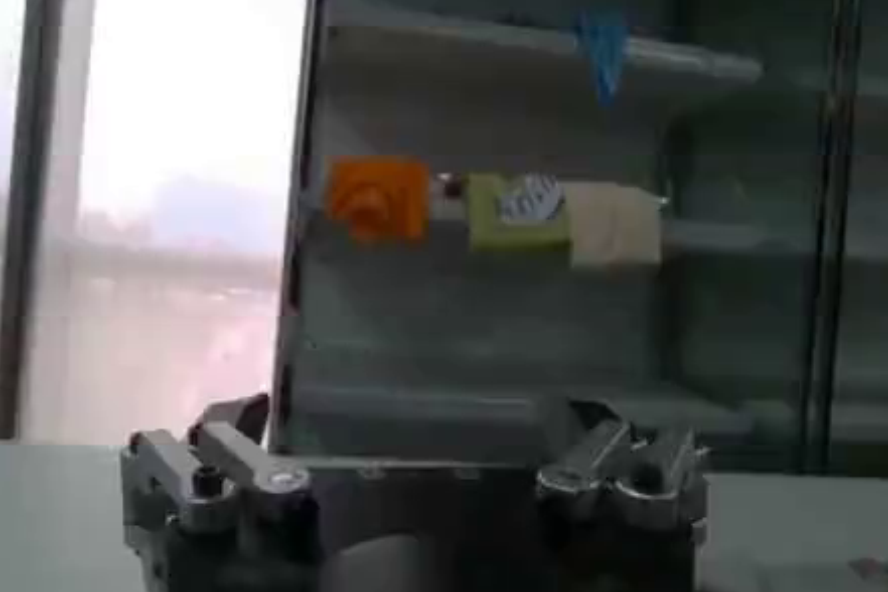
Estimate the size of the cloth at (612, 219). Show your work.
Physical span ≈ 15.8 cm
Edge pixels: (612, 184), (612, 266)
Apparent span = 266 - 184 = 82 px
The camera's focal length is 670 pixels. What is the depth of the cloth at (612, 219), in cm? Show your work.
Distance = focal length * physical span / apparent span = 670 * 15.8 / 82 = 129.1 cm
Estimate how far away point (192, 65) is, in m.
1.730
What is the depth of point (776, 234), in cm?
129.1
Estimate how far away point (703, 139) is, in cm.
154.9
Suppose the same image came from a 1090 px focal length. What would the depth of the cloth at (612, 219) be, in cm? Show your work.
Distance = focal length * physical span / apparent span = 1090 * 15.8 / 82 = 210.0 cm
